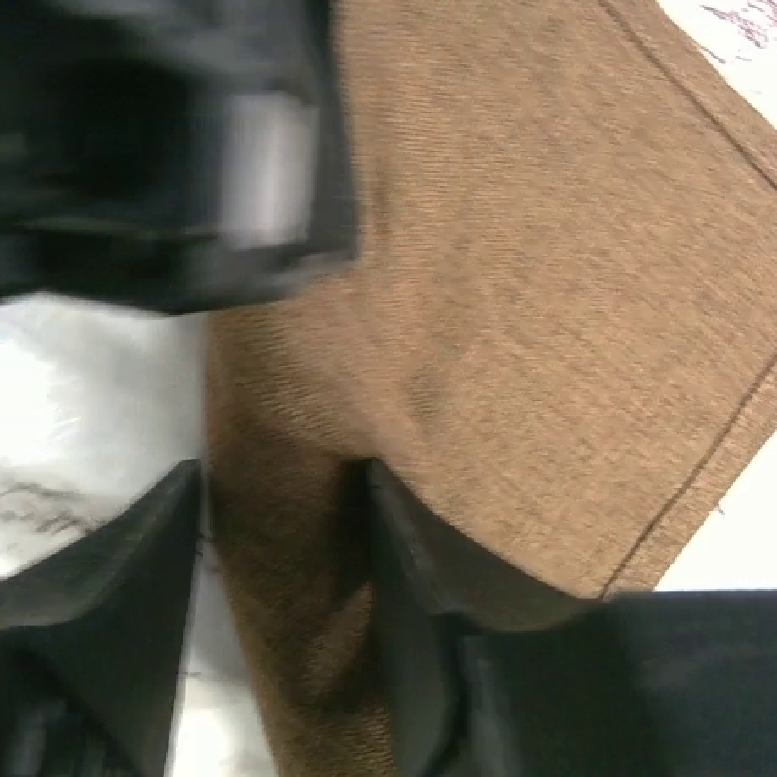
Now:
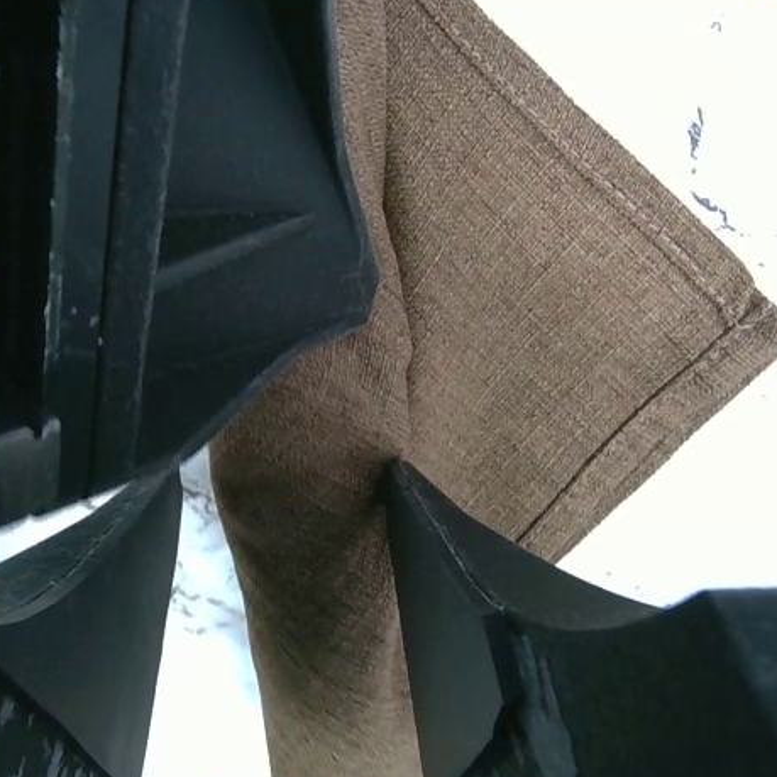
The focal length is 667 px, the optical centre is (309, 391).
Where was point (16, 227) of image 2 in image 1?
moved
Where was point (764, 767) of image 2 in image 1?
on the gripper
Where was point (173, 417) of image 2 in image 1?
moved
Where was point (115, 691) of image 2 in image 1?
on the gripper
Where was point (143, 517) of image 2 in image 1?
on the gripper
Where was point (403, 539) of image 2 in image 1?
on the gripper
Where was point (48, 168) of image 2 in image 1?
moved
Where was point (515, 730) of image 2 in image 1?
on the gripper
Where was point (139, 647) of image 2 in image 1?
on the gripper
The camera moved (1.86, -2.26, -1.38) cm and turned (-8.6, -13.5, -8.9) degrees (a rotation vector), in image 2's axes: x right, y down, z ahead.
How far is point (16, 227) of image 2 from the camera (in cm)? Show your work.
Match in image 1: it moved, so can't triangulate
Estimated depth ~ 5.1 cm
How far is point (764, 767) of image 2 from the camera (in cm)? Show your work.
Match in image 1: it moves with the camera, so can't triangulate
Estimated depth ~ 3.2 cm
